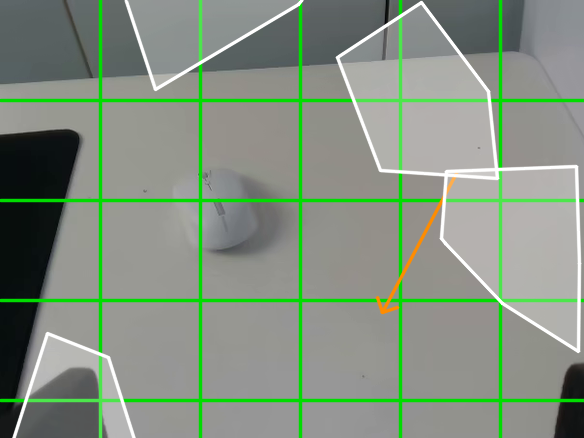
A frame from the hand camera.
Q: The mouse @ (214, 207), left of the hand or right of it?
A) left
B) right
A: A
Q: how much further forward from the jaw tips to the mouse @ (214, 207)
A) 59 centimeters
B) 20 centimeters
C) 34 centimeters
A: C
